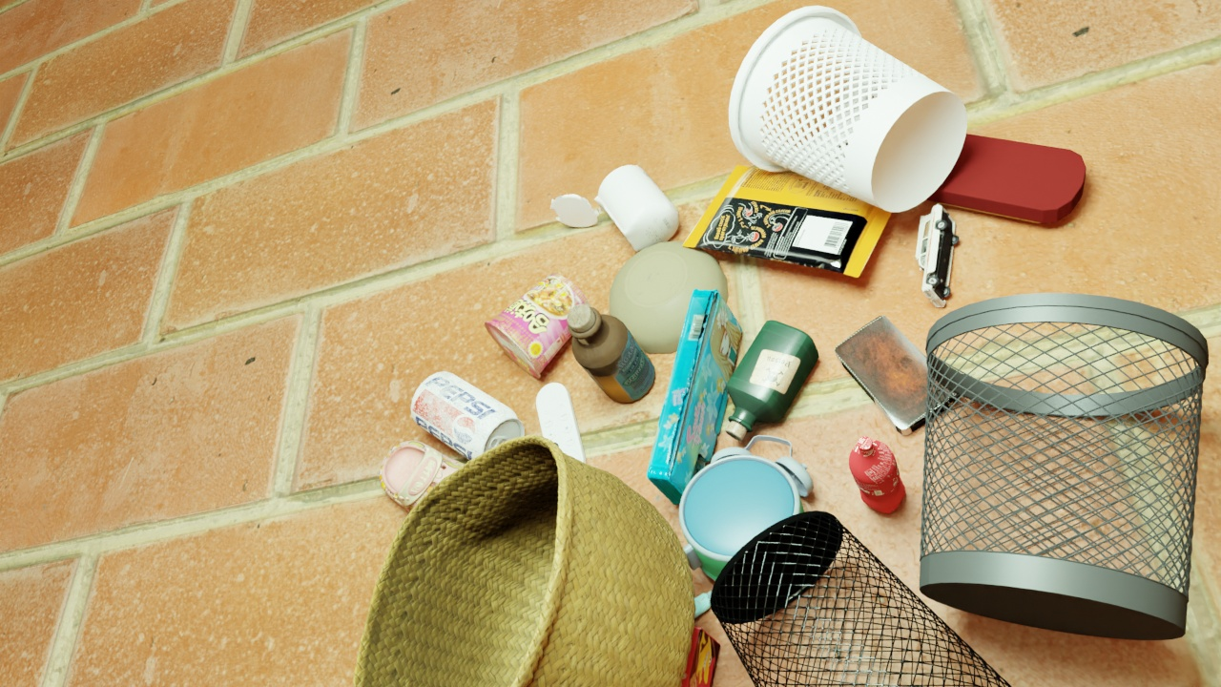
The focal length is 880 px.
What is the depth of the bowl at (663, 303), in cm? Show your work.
Edges: (634, 338), (714, 258)
Actual size ≈ 13.9 cm
Apparent size = sqrt((714 - 634)^2 + (338 - 258)^2) = 113 px
Depth = focal length * actual size / apparent size = 880 * 13.9 / 113 = 108.2 cm
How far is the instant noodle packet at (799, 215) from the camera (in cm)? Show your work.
Edges: (710, 204), (881, 236)
Actual size ≈ 20.8 cm
Apparent size = sqrt((881 - 710)^2 + (236 - 204)^2) = 174 px
Depth = focal length * actual size / apparent size = 880 * 20.8 / 174 = 105.2 cm
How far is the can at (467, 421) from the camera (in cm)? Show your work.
Edges: (427, 376), (520, 436)
Actual size ≈ 13.5 cm
Apparent size = sqrt((520 - 427)^2 + (436 - 376)^2) = 111 px
Depth = focal length * actual size / apparent size = 880 * 13.5 / 111 = 107.0 cm
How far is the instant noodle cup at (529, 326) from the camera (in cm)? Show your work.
Edges: (509, 355), (578, 289)
Actual size ≈ 12.1 cm
Apparent size = sqrt((578 - 509)^2 + (355 - 289)^2) = 95 px
Depth = focal length * actual size / apparent size = 880 * 12.1 / 95 = 112.1 cm
